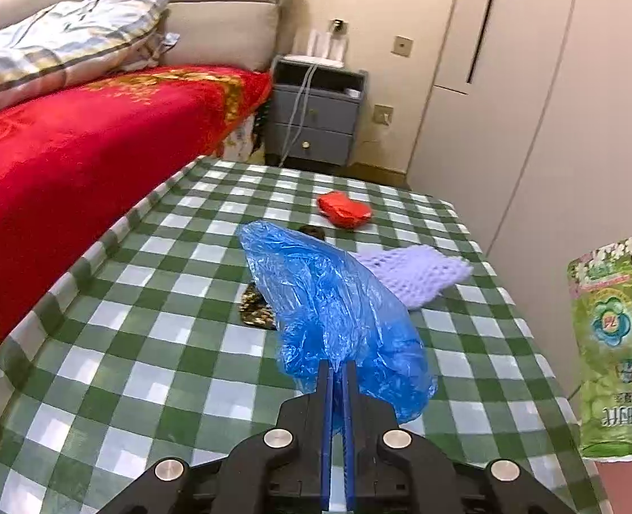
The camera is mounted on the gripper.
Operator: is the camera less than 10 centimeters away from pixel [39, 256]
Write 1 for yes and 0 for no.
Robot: 0
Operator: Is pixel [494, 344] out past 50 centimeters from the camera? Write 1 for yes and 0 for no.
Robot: 0
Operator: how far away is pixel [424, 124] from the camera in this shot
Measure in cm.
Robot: 143.3 centimeters
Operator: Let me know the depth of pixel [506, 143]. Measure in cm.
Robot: 75.6 centimeters
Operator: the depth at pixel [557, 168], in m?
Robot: 0.558 meters
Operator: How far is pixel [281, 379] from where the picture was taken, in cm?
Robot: 24.0 centimeters
